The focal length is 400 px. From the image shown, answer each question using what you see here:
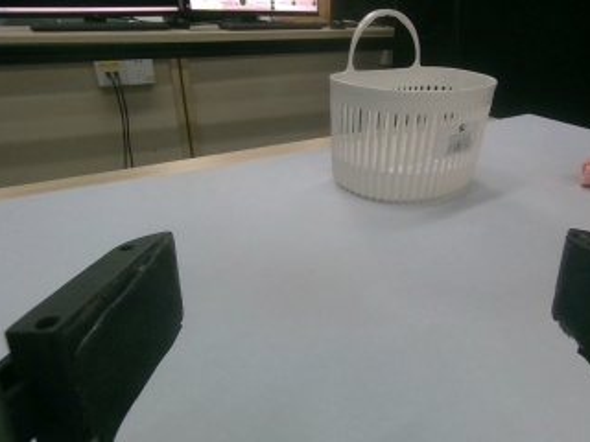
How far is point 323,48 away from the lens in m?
1.54

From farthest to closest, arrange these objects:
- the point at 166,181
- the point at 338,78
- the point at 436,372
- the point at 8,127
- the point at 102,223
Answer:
the point at 8,127 > the point at 166,181 > the point at 338,78 > the point at 102,223 > the point at 436,372

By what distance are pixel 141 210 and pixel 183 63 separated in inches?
47.17

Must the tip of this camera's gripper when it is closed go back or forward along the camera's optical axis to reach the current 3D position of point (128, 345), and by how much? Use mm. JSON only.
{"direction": "back", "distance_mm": 39}

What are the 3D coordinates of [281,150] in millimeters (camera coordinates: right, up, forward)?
(-18, 98, 557)

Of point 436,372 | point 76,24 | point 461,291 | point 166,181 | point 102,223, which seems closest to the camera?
point 436,372

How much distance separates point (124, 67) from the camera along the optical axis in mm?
1293

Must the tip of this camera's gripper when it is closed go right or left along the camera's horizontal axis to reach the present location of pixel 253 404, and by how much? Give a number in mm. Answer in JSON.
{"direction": "left", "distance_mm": 37}

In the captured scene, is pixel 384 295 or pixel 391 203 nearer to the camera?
pixel 384 295

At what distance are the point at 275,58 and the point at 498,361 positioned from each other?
1.52 meters

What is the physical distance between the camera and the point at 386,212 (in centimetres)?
34.1

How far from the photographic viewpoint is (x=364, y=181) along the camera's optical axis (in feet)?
1.17

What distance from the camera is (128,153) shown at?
56.18 inches

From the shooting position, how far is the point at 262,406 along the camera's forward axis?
0.18 metres

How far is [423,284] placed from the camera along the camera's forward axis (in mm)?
253

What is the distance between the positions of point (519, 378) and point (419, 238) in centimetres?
13.2

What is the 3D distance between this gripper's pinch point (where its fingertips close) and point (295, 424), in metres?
0.10

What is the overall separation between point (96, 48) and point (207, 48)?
33.2 centimetres

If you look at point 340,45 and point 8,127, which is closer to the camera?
point 8,127

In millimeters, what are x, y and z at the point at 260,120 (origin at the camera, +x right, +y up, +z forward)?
(-134, 404, 1626)

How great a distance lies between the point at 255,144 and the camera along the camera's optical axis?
1660 mm

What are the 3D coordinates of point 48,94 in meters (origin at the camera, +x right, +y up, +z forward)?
(-0.735, 0.379, 1.255)

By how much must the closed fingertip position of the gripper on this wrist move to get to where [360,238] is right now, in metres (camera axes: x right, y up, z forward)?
(0.032, -0.006, 0.192)

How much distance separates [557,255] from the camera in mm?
278

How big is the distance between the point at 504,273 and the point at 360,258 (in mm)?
98

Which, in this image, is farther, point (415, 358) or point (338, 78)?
point (338, 78)

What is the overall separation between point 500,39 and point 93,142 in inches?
52.79
